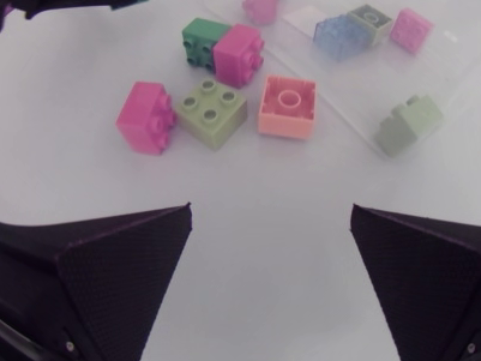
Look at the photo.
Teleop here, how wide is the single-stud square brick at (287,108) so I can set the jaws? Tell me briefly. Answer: About 1.2 in across.
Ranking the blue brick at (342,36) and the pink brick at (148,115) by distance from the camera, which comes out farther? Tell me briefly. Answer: the blue brick
